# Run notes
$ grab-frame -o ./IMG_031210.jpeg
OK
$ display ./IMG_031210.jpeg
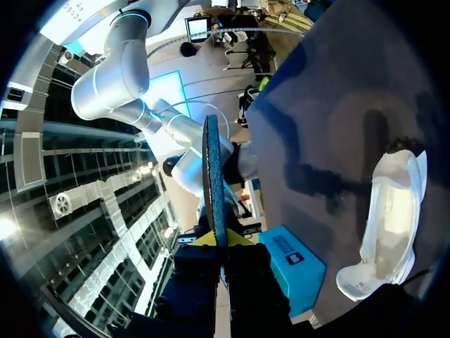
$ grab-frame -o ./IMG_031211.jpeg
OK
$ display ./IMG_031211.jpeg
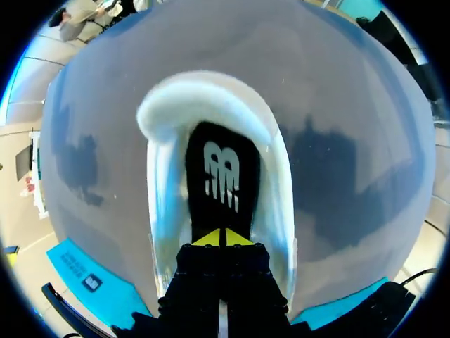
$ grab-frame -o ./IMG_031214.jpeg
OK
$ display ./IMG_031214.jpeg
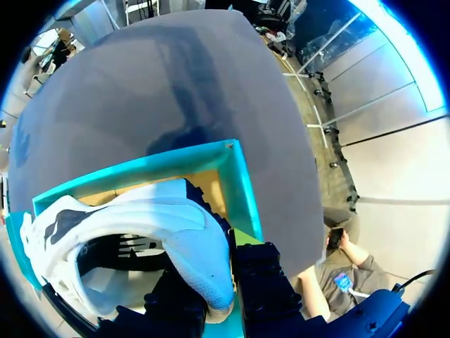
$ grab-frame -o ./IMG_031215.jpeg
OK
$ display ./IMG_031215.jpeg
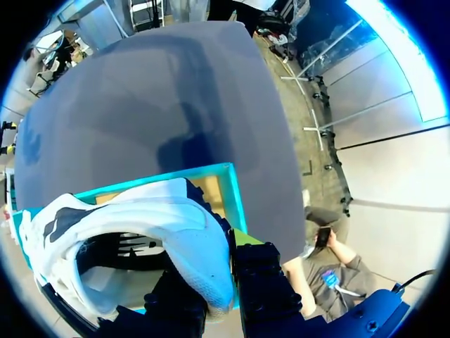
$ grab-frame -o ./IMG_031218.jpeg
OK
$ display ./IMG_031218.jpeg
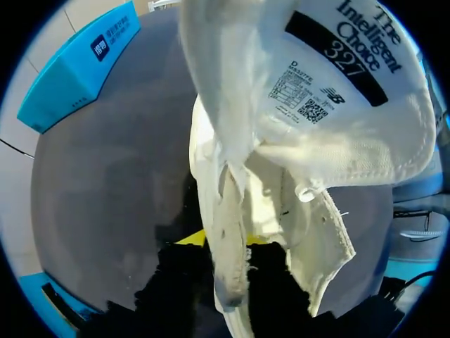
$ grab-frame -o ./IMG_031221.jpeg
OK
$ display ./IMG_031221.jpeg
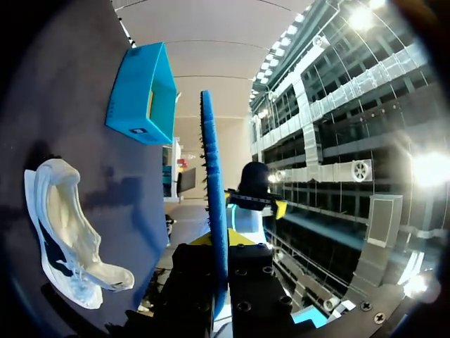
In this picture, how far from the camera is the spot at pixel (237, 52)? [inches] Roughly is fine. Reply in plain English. From the lens, the spot at pixel (237, 52) is about 61 in away.
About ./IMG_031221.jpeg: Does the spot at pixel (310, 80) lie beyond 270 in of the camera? no
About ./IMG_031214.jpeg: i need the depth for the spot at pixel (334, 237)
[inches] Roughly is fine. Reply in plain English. The camera is separated from the spot at pixel (334, 237) by 23 in.
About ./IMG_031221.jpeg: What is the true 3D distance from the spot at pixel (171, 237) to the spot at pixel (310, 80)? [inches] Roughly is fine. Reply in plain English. Measured point to point, the spot at pixel (171, 237) and the spot at pixel (310, 80) are 252 in apart.
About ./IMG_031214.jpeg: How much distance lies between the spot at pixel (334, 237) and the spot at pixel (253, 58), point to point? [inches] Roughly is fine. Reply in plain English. Going straight from the spot at pixel (334, 237) to the spot at pixel (253, 58) covers 34 in.
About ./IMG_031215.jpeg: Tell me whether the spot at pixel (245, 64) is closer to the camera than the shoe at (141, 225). no
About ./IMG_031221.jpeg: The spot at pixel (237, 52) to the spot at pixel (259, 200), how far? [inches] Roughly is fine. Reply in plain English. The spot at pixel (237, 52) and the spot at pixel (259, 200) sit about 83 in from each other.
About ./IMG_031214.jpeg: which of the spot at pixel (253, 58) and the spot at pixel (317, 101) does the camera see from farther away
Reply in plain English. Of the spot at pixel (253, 58) and the spot at pixel (317, 101), the one sitting further away is the spot at pixel (317, 101).
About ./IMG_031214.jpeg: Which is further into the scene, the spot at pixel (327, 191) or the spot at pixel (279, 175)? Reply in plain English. When the spot at pixel (327, 191) and the spot at pixel (279, 175) are compared by camera distance, the farther is the spot at pixel (327, 191).
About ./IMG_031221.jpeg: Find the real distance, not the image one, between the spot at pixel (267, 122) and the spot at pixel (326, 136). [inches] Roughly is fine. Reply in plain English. A string stretched from the spot at pixel (267, 122) to the spot at pixel (326, 136) would measure 136 in.
